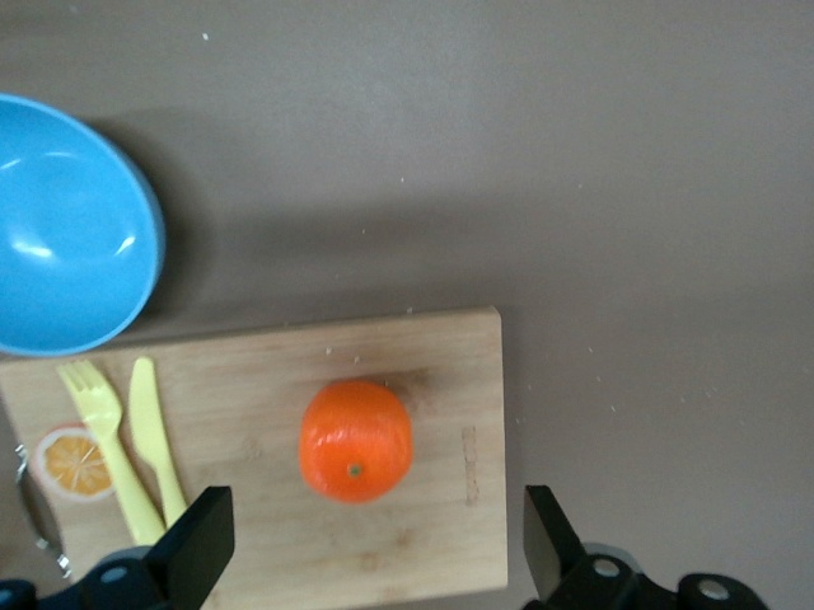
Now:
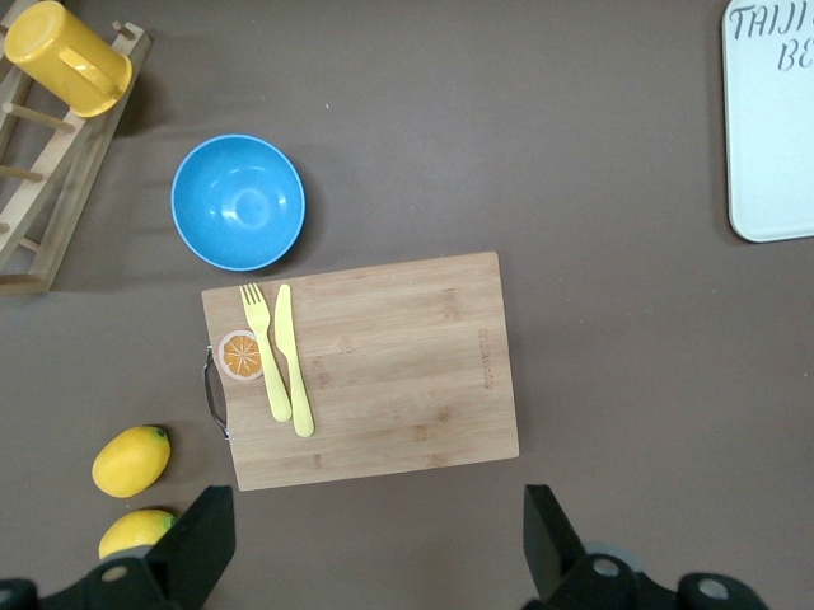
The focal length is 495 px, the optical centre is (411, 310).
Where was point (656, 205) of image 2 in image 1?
[752, 242]
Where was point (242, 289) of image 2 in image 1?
[65, 370]
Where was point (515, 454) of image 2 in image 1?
[502, 584]
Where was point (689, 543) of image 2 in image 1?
out of view
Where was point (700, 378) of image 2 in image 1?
[762, 481]
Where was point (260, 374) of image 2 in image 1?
[111, 491]
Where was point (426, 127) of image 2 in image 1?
[392, 90]
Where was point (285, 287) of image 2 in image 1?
[144, 363]
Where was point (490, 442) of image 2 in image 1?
[468, 571]
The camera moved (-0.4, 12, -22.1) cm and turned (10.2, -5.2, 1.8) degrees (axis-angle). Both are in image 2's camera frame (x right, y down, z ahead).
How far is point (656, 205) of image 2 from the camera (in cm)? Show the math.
Match in image 1: (752, 242)
Lens distortion: small
With the camera's turn undone = (752, 242) rotated by (-10.2, 5.2, -1.8) degrees = (817, 317)
Parallax in x = 817 − 656 = 161 px
Pixels from centre = 817 − 411 = 406 px
Depth = (focal length × move right − pixels from centre × move ahead) ÷ parallax = (495 × (-0.4) − 406 × (-22.1)) ÷ 161 = (-198 − (-8972.6)) ÷ 161 = 8774.6 ÷ 161 = 54.5 cm
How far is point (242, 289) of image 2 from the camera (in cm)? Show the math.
Match in image 1: (65, 370)
Lens distortion: small
With the camera's turn undone = (65, 370) rotated by (-10.2, 5.2, -1.8) degrees = (120, 466)
Parallax in y = 466 − 289 = 177 px
Pixels from centre = 466 − 310 = 156 px
Depth = (focal length × move down − pixels from centre × move ahead) ÷ parallax = (495 × 12 − 156 × (-22.1)) ÷ 177 = (5940 − (-3447.6)) ÷ 177 = 9387.6 ÷ 177 = 53.0 cm
